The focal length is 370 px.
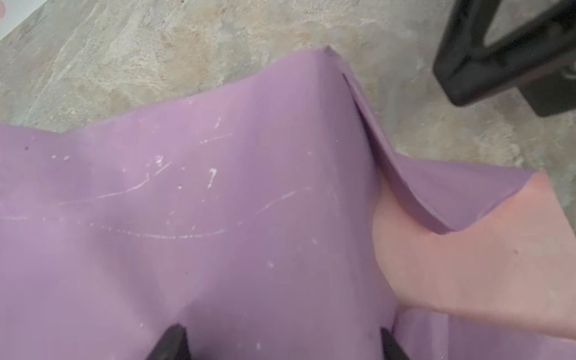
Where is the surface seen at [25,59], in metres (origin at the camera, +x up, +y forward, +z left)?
(0.115, 0.366, 0.267)

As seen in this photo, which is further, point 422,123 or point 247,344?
point 422,123

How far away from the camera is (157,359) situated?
0.09 metres

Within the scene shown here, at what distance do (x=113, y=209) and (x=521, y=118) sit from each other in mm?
166

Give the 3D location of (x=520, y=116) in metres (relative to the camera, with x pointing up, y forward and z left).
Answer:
(0.027, 0.165, -0.103)

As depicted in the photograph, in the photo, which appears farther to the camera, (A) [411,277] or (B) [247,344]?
(A) [411,277]

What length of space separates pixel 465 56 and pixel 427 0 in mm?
132

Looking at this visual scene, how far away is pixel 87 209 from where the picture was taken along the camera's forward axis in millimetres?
111

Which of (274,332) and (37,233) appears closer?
(274,332)

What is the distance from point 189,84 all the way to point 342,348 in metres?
0.22

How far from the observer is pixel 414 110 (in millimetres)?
185

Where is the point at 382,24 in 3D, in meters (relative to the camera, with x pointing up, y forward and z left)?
(0.086, 0.213, -0.056)

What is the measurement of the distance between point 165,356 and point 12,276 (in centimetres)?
5.7

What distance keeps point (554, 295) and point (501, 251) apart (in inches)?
0.79

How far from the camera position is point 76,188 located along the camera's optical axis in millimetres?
112

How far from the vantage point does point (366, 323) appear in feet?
0.27

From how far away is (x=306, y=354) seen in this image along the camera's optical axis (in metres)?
0.08

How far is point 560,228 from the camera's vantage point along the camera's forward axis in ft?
0.48

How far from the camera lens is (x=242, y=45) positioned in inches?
9.97

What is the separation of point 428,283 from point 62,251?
0.426 ft

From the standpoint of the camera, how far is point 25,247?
0.11m

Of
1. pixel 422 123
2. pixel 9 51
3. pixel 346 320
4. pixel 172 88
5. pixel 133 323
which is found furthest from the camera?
pixel 9 51

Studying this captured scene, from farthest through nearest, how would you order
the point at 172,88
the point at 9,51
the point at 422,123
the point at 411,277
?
the point at 9,51 > the point at 172,88 > the point at 422,123 > the point at 411,277
